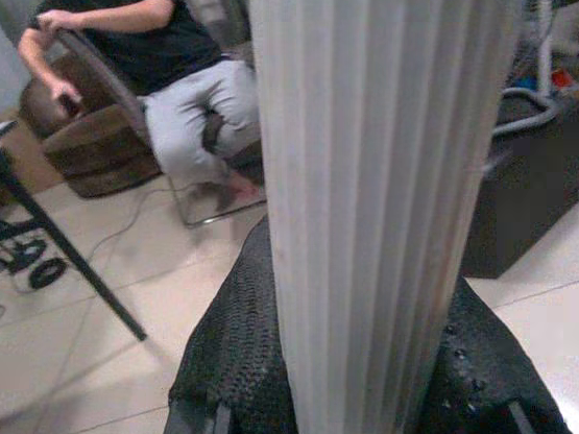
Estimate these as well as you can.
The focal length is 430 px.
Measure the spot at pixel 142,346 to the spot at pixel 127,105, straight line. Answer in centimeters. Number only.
74.7
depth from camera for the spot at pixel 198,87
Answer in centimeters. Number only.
130.5
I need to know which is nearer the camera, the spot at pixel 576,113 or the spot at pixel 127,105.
spot at pixel 576,113
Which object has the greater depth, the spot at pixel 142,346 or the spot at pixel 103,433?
spot at pixel 142,346
